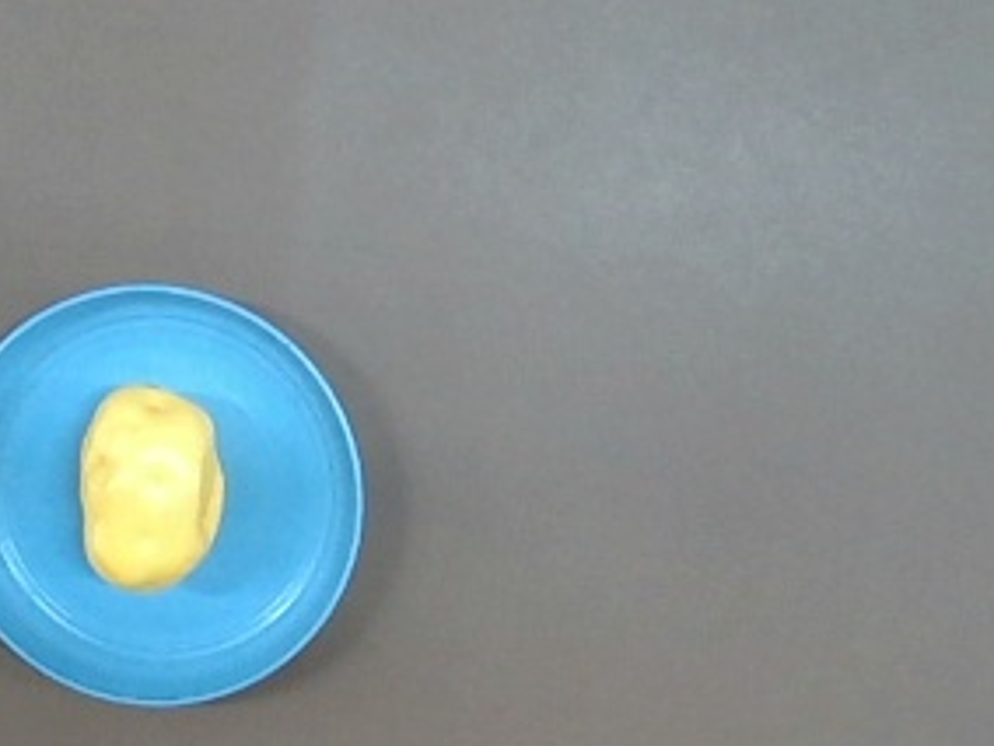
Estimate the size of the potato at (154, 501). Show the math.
Physical size ≈ 9.1 cm
Opposite edges: (154, 387), (154, 590)
Size in the image = 590 − 387 = 203 px
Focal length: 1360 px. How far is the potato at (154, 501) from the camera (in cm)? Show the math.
Depth = focal length × physical size ÷ size in the image = 1360 × 9.1 ÷ 203 = 61.0 cm
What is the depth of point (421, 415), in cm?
64.2
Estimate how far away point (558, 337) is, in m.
0.634
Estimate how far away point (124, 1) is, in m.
0.616
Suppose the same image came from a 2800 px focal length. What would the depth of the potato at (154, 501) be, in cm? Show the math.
Depth = focal length × physical size ÷ size in the image = 2800 × 9.1 ÷ 203 = 125.5 cm
